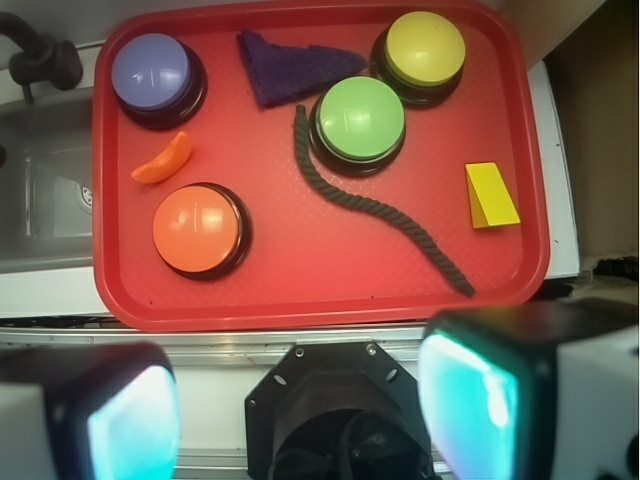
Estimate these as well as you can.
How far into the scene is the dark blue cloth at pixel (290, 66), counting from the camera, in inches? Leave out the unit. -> 12.0
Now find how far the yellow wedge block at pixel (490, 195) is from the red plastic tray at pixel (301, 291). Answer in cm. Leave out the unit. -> 19.4
